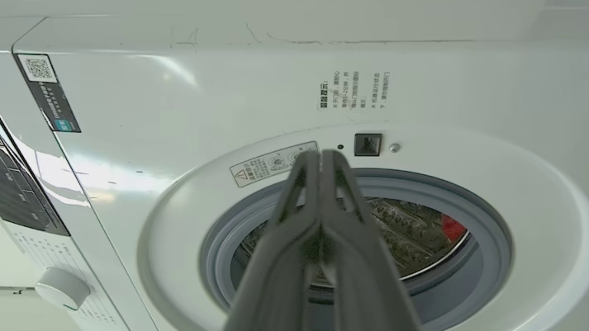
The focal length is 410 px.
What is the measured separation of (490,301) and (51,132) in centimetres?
50.3

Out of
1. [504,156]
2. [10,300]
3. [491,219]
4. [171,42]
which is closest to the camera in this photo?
[171,42]

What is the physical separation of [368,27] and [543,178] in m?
0.22

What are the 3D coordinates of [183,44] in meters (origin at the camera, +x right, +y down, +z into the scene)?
(-0.072, -0.079, 0.265)

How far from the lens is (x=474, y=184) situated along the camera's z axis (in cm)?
36.3

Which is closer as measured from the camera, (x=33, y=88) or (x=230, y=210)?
(x=33, y=88)

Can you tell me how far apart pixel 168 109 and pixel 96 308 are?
34.0cm

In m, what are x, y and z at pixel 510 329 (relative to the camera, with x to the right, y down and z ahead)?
(0.288, 0.218, 0.536)

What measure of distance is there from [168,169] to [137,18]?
0.391 ft

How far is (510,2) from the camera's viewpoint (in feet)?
0.97

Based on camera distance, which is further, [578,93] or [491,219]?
[491,219]

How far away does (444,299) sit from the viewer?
0.54 metres

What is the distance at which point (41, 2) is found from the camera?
0.33 metres

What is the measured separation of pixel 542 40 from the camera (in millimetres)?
250

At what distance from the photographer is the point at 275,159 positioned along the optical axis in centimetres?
35.1

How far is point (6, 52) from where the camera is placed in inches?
10.79

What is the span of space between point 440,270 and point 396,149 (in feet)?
1.05

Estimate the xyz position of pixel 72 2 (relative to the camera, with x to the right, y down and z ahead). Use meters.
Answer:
(-0.179, -0.132, 0.326)

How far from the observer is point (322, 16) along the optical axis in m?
0.29

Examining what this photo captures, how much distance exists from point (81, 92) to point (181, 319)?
1.144 feet

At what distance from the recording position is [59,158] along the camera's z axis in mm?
339

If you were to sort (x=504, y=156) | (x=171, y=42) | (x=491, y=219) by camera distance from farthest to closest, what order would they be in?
(x=491, y=219) → (x=504, y=156) → (x=171, y=42)

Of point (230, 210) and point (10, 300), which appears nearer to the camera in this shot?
point (230, 210)
